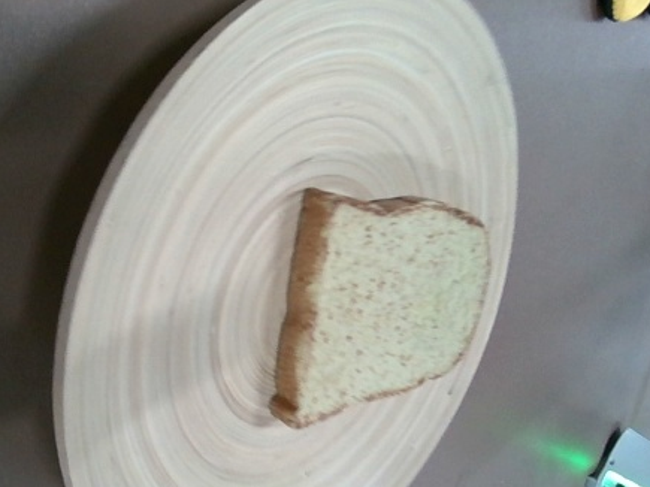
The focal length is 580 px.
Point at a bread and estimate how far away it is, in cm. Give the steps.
Location: (389, 274)
Opposite edges: (370, 398), (400, 198)
Size in the image = √((400 - 370)² + (398 - 198)²) = 202 px
Real size ≈ 11.0 cm
Distance from the camera = focal length × real size / size in the image = 580 × 11.0 / 202 = 31.6 cm
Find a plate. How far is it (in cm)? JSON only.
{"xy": [354, 82], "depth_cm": 25.5}
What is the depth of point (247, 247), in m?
0.254
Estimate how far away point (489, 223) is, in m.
0.370
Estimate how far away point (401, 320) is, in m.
0.320
